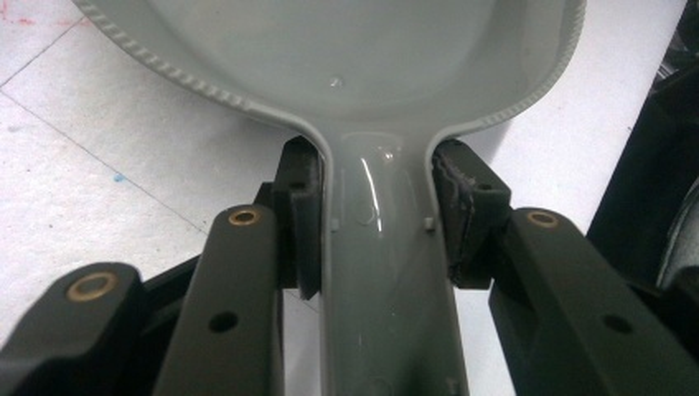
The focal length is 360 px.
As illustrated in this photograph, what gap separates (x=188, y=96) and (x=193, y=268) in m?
0.071

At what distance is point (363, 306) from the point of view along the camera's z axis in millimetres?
81

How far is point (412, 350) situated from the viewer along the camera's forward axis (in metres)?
0.078

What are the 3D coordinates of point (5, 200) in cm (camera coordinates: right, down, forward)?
(-10.0, 0.1, 10.3)

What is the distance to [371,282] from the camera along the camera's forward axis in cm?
8.3

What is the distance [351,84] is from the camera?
12.5 cm

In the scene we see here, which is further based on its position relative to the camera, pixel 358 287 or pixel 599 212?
pixel 599 212

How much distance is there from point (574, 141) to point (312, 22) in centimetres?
12.4

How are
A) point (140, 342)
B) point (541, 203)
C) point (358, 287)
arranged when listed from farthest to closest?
point (541, 203), point (358, 287), point (140, 342)

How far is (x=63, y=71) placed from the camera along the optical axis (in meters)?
0.113

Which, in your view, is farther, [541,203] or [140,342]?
[541,203]

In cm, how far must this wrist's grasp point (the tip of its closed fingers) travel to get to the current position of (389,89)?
4.1

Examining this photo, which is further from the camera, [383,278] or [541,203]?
[541,203]

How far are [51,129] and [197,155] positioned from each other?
0.043m

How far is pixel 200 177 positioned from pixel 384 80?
0.238 ft

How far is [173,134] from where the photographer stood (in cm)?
11.8

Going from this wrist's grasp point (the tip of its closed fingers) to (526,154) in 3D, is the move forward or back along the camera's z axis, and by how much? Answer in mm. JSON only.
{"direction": "forward", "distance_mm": 44}

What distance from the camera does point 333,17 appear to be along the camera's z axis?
12.9 cm

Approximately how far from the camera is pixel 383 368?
76 millimetres

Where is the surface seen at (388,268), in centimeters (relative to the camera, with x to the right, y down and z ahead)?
(0.9, 1.6, 8.5)

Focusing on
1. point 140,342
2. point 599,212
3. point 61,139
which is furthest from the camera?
point 599,212

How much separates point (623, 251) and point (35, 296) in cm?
31.0

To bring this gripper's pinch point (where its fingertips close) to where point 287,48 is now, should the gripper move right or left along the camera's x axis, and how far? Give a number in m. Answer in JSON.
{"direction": "left", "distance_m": 0.026}

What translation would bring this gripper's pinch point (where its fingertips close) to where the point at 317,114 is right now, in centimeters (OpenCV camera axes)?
(-1.5, -2.3, 0.9)

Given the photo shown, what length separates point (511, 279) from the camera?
0.242 feet

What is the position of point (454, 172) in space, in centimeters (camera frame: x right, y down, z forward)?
(2.5, -0.6, 8.5)

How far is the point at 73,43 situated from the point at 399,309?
0.428 feet
